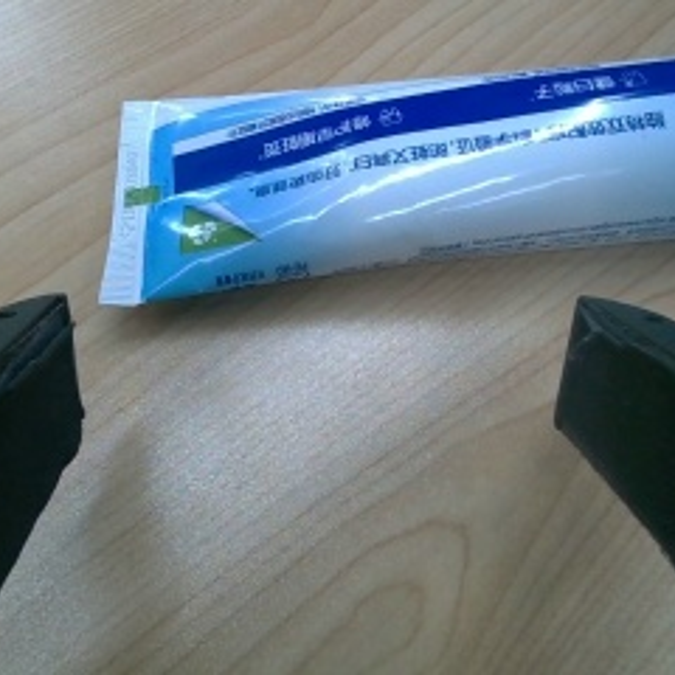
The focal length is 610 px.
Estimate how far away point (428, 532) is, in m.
0.113
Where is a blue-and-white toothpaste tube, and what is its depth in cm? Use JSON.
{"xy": [324, 181], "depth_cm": 12.3}
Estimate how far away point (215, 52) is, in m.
0.171
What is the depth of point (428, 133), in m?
0.122
